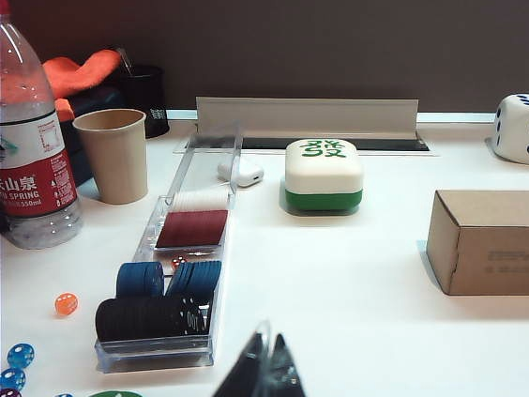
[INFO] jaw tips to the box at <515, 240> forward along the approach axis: 8.2 in.
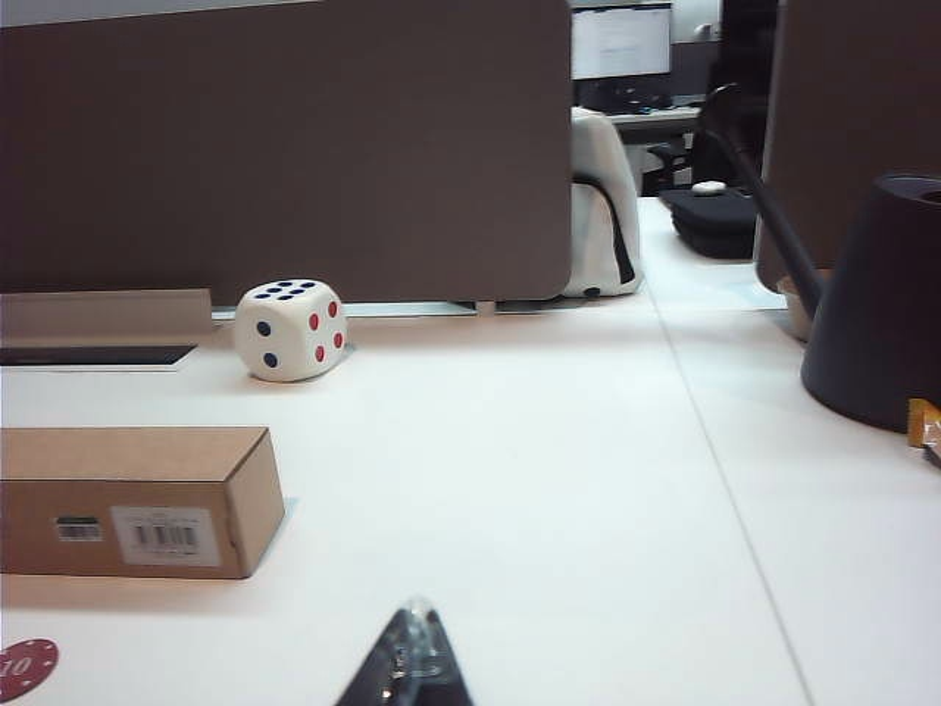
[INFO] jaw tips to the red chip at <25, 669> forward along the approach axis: 5.3 in.
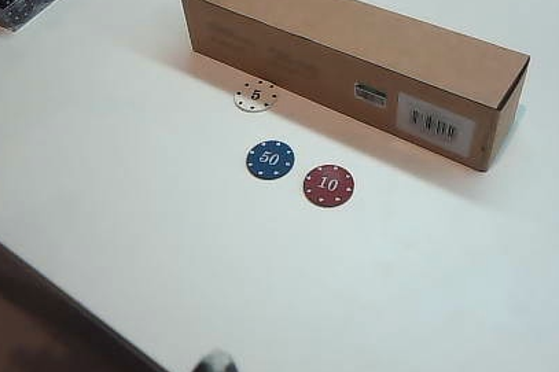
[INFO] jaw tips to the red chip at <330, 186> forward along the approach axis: 12.5 in.
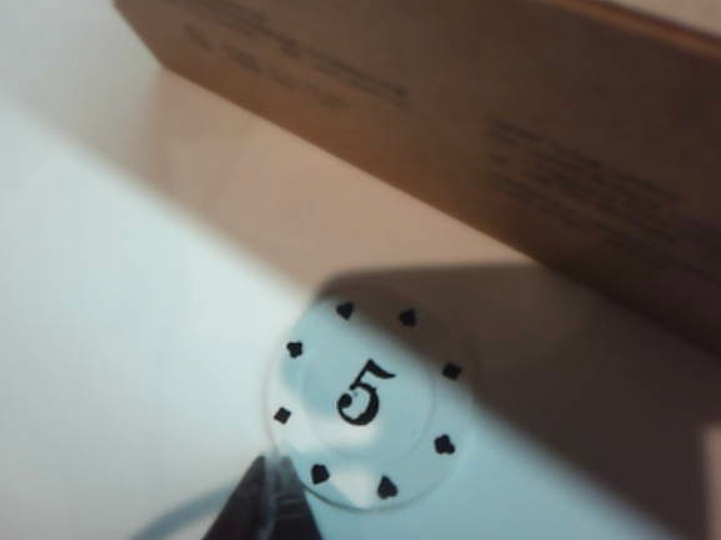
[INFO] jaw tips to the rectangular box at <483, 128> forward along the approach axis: 0.3 in.
